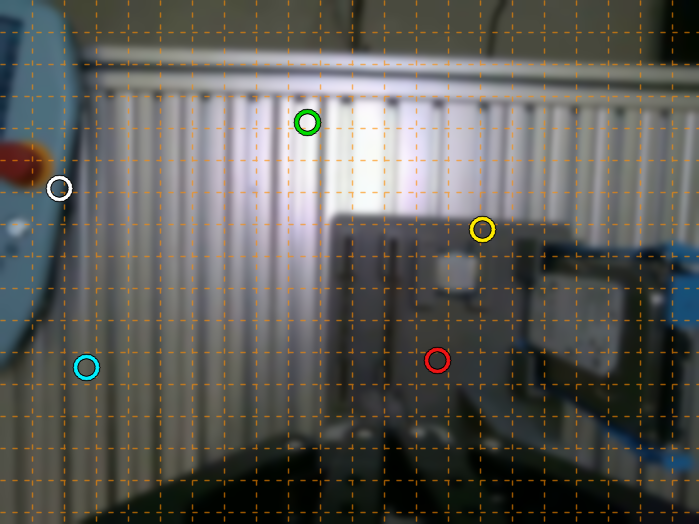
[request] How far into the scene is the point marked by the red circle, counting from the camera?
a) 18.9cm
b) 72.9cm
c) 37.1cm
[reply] c) 37.1cm
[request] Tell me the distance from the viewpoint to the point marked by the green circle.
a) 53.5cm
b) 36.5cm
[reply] b) 36.5cm
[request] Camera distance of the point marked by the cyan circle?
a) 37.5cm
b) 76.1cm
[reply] a) 37.5cm
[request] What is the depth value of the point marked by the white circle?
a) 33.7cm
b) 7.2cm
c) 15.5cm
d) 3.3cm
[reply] a) 33.7cm
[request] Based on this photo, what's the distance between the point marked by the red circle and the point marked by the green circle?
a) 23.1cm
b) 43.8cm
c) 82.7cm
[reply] a) 23.1cm
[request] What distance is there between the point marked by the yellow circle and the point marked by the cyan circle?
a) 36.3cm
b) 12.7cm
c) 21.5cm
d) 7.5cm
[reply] a) 36.3cm
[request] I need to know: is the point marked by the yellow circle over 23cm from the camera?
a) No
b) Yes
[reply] b) Yes
